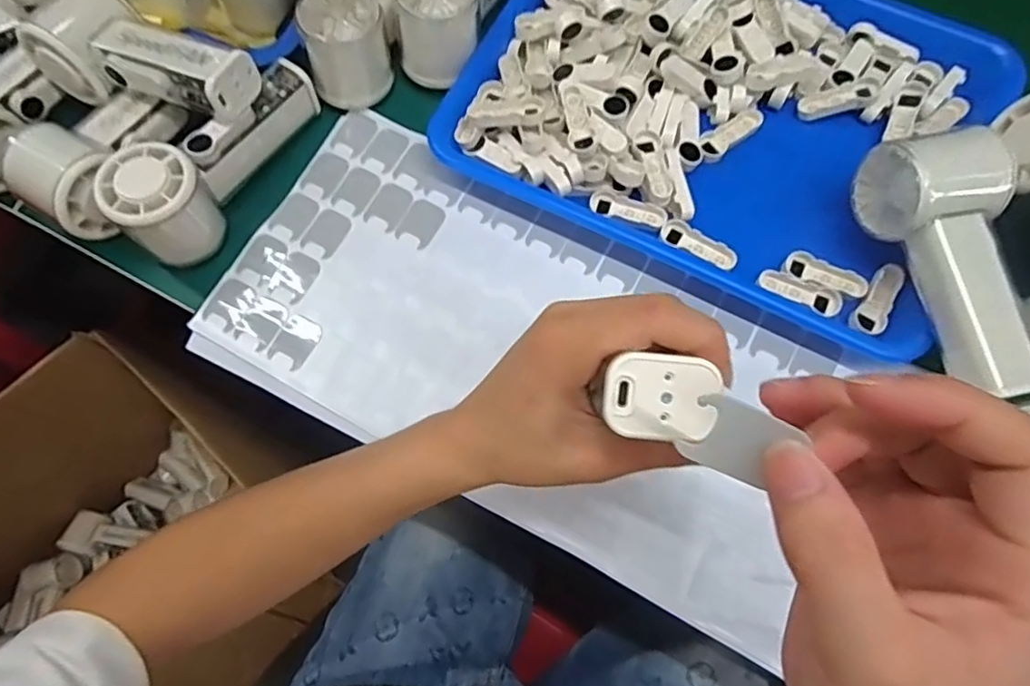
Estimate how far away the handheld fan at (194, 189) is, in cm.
38.8
